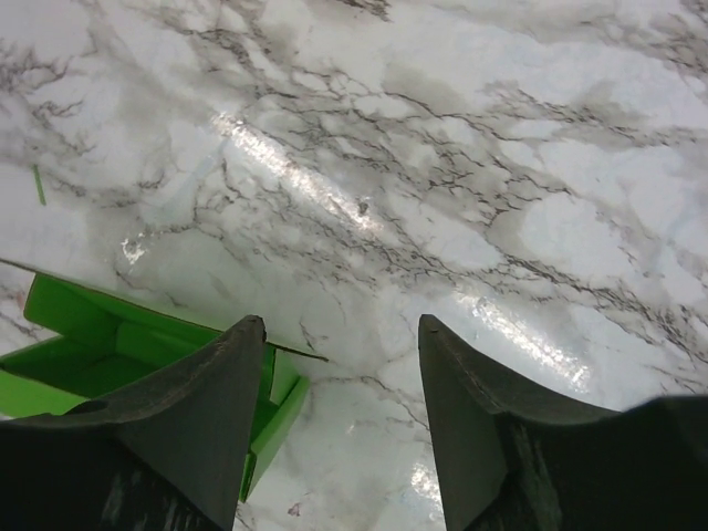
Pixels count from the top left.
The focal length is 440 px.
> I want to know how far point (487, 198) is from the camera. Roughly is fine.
25 centimeters
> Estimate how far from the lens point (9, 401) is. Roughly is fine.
19 centimeters
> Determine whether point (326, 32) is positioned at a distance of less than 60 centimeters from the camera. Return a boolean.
true
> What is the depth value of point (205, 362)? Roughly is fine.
10 centimeters
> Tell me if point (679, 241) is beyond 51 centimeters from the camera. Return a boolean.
false
